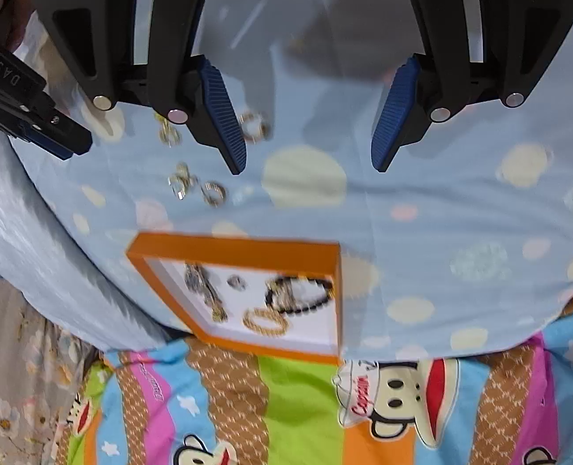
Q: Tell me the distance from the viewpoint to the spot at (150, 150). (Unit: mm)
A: About 180 millimeters
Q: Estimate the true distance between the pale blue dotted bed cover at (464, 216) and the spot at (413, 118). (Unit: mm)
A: About 116 millimeters
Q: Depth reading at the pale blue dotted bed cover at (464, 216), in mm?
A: About 157 millimeters
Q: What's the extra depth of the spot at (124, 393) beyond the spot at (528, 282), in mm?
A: About 417 millimeters
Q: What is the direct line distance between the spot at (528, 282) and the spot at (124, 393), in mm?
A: About 930 millimeters
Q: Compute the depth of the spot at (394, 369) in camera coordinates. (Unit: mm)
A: About 360 millimeters
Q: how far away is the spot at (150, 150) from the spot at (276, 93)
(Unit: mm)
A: About 107 millimeters
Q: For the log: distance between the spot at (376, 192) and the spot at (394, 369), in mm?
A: About 327 millimeters
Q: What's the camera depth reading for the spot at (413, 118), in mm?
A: About 77 millimeters
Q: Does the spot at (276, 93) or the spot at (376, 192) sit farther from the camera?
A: The spot at (376, 192)
